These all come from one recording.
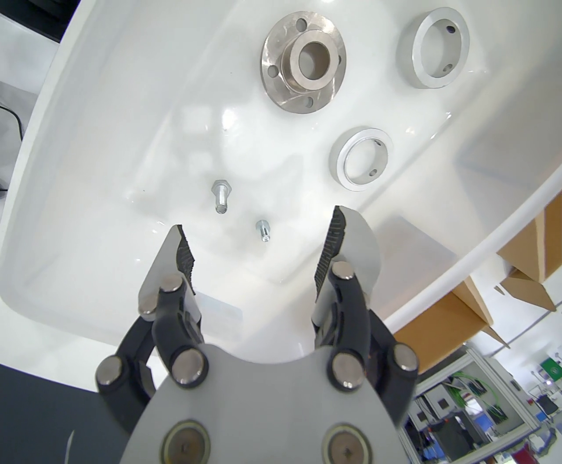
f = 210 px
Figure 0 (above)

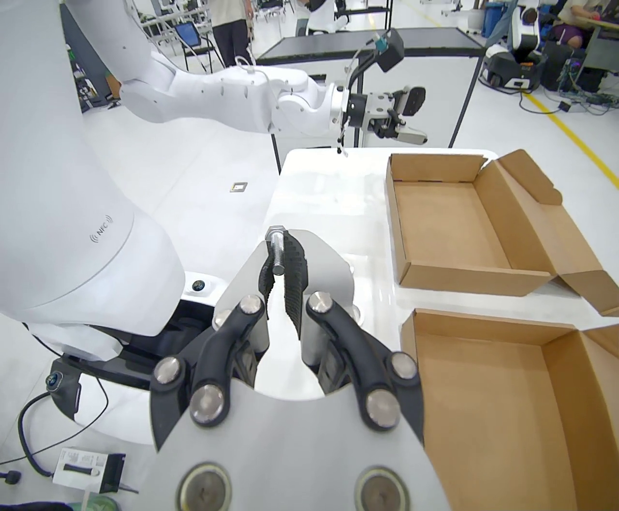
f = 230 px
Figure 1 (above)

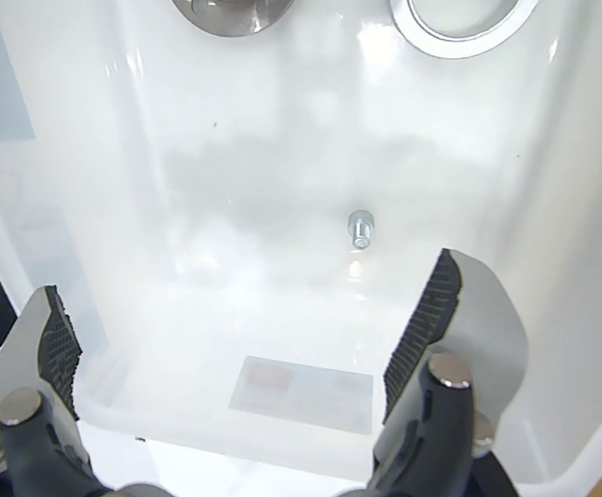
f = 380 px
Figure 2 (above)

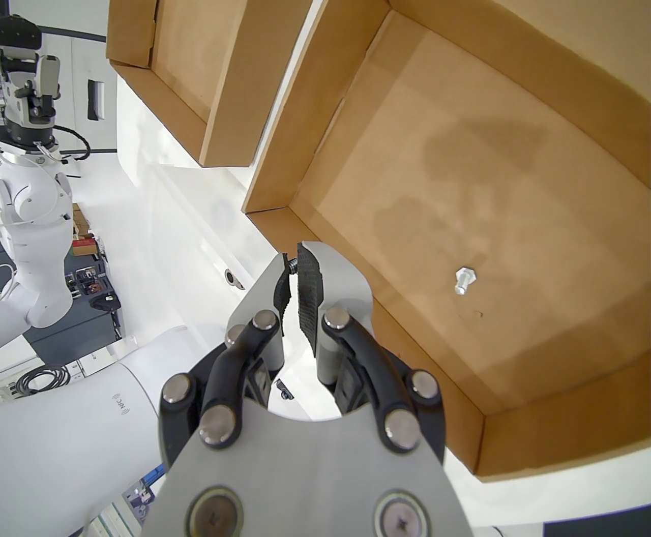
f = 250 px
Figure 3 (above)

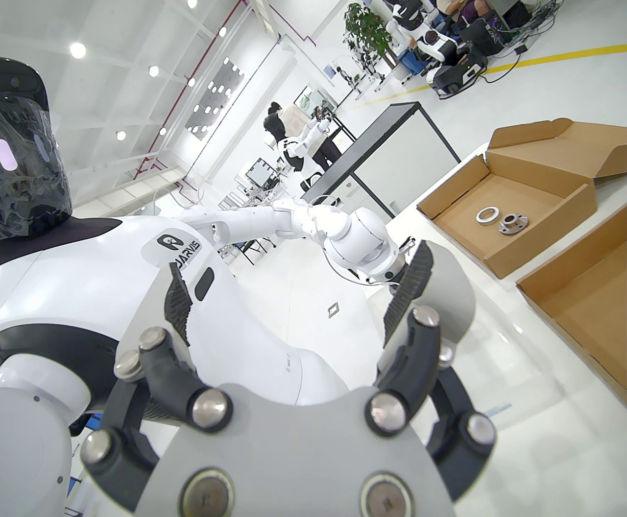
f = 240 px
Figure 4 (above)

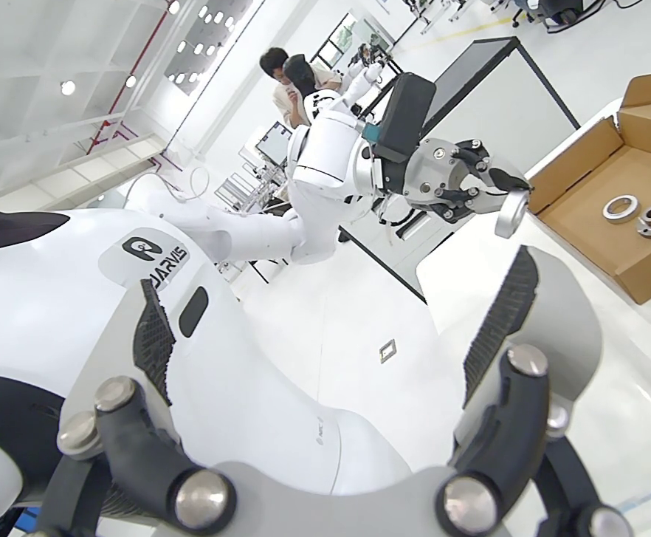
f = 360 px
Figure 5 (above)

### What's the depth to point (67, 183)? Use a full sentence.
From where the picture was taken, point (67, 183) is about 4.77 m away.

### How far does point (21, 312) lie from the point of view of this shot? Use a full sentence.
In this image, the depth of point (21, 312) is roughly 0.27 m.

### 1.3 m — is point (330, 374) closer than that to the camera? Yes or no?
no

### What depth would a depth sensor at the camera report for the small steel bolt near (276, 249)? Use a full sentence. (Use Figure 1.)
The range from the camera to the small steel bolt near (276, 249) is 0.13 m.

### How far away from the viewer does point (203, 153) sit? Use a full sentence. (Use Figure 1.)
Measured from the camera, point (203, 153) is 2.25 m away.

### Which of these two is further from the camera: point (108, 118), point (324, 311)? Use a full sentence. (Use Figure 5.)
Between point (108, 118) and point (324, 311), the more distant from the lens is point (108, 118).

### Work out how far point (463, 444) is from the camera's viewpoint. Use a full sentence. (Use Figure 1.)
Point (463, 444) appears at a camera distance of 0.26 m.

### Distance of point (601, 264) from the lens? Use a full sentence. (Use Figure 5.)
Looking through the camera, point (601, 264) is about 0.51 m away.

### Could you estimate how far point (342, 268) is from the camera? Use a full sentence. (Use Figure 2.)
Relative to the camera, point (342, 268) sits at a depth of 0.21 m.

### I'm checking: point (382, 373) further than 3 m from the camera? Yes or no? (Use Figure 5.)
no

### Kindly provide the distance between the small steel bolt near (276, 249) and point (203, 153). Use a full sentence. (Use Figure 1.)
The real-world distance between the small steel bolt near (276, 249) and point (203, 153) is approximately 2.48 m.

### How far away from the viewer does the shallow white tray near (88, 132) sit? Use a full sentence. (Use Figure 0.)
The camera is separated from the shallow white tray near (88, 132) by 0.14 m.

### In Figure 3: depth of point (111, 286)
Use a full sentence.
Point (111, 286) is at a depth of 4.20 m.

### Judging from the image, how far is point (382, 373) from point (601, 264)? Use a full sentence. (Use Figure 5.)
The estimated distance from point (601, 264) to point (382, 373) is 1.59 m.

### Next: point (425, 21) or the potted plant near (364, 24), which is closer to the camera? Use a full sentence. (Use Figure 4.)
Point (425, 21) and the potted plant near (364, 24) differ in depth, and the closer of them is point (425, 21).

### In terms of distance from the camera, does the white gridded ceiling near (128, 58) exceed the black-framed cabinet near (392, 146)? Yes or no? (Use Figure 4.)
yes

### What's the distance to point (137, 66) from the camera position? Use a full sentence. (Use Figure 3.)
Point (137, 66) lies at roughly 0.39 m from the camera.

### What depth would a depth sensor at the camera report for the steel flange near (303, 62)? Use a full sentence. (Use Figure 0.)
The distance from the camera to the steel flange near (303, 62) is 0.12 m.

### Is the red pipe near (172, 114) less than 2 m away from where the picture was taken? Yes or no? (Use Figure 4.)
no

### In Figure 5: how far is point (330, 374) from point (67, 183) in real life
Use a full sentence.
A string stretched from point (67, 183) to point (330, 374) would measure 4.61 m.

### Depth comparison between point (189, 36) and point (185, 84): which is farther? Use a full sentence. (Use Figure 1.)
For point (189, 36) versus point (185, 84), the deeper object is point (189, 36).

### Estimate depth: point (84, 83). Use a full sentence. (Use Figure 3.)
From the look of it, point (84, 83) is 0.66 m from the camera.

